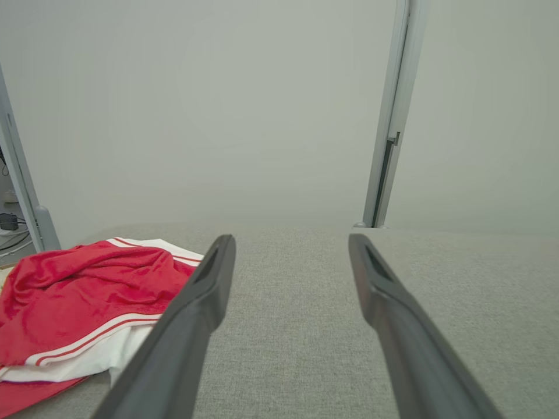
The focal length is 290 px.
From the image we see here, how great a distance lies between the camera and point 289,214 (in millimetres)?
827

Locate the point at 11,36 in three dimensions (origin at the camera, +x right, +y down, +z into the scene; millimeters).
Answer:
(-636, -411, 693)

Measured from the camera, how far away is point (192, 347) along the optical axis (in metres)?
0.067

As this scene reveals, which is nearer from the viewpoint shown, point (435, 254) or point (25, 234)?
point (435, 254)

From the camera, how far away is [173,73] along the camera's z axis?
2.315ft

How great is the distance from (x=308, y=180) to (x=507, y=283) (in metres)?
0.528

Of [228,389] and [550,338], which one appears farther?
[550,338]

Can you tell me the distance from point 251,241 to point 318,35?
0.514 m

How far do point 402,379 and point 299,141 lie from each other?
72.3 cm

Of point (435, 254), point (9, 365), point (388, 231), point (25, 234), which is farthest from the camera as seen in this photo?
point (25, 234)

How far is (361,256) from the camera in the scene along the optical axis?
0.291ft

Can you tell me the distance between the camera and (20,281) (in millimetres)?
282

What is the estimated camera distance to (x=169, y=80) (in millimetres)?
713

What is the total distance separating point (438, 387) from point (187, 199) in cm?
83.0

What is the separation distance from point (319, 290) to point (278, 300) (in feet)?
0.162

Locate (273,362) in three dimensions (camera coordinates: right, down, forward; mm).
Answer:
(-5, 128, 234)

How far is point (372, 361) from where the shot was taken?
9.14 inches

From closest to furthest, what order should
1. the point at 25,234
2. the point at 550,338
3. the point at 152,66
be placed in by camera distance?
the point at 550,338, the point at 152,66, the point at 25,234

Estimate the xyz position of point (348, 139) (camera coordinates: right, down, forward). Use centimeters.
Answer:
(18.0, -18.0, 73.8)

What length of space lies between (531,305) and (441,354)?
35.4 centimetres

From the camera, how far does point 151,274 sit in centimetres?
29.7

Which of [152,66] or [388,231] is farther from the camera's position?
[152,66]

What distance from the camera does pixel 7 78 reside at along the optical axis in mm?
731
